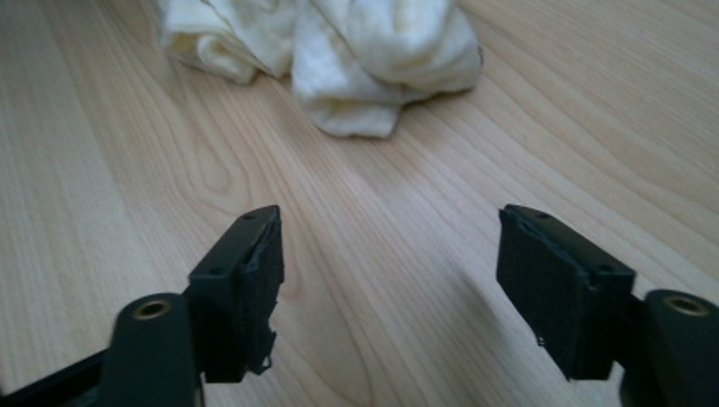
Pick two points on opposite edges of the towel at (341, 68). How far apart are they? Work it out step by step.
Physical span ≈ 11.9 cm
Endpoints: (202, 68), (479, 68)
Span in the image = 479 - 202 = 277 px
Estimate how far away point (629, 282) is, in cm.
6.3
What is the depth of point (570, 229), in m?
0.079
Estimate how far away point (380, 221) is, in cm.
12.9
